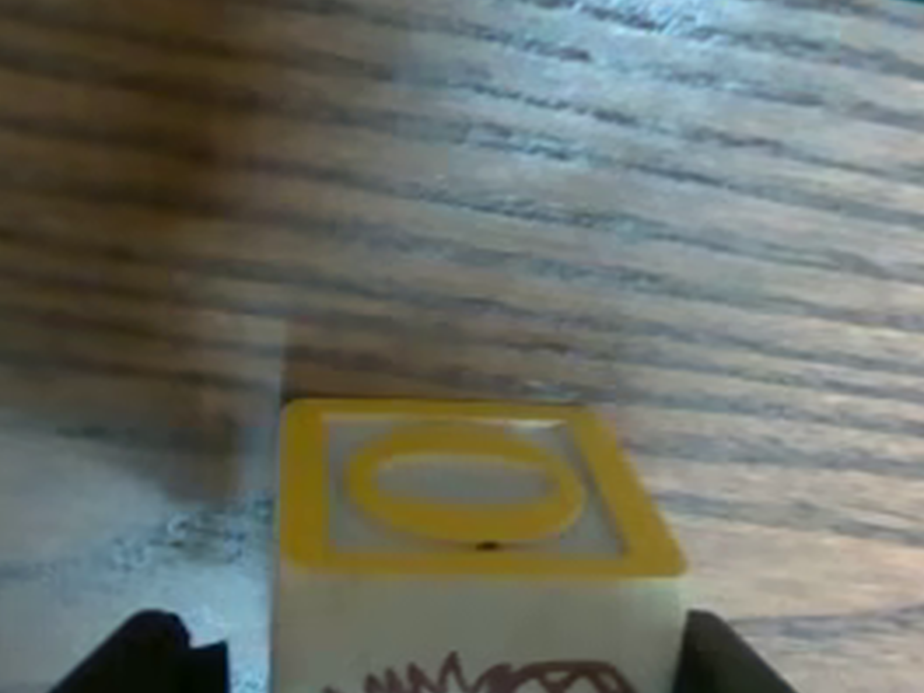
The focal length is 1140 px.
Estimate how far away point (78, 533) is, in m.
0.111
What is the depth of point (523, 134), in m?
0.102
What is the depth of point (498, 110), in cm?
10.1
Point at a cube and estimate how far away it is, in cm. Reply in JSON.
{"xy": [481, 565], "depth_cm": 8.2}
